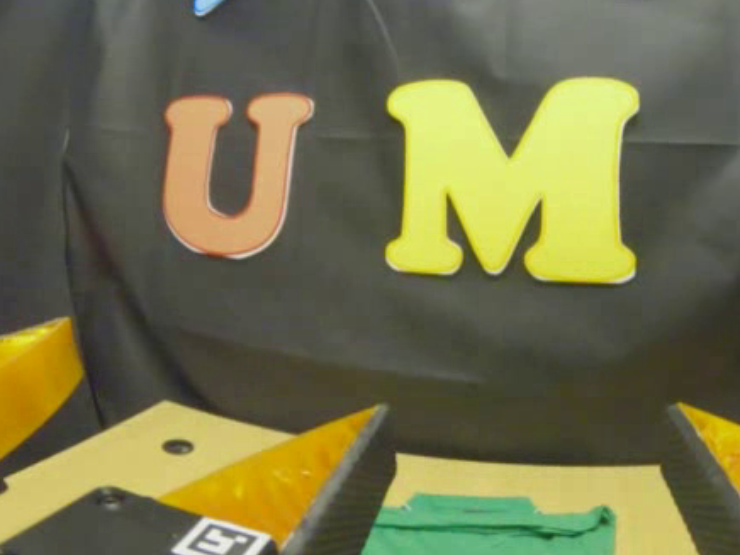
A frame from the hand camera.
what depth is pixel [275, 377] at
Estimated at 90.1 cm.
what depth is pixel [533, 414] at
Estimated at 76.8 cm.
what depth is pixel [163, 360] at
Estimated at 99.9 cm.
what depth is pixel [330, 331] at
Estimated at 84.6 cm.
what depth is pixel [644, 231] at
Estimated at 65.0 cm.
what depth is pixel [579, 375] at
Estimated at 72.3 cm.
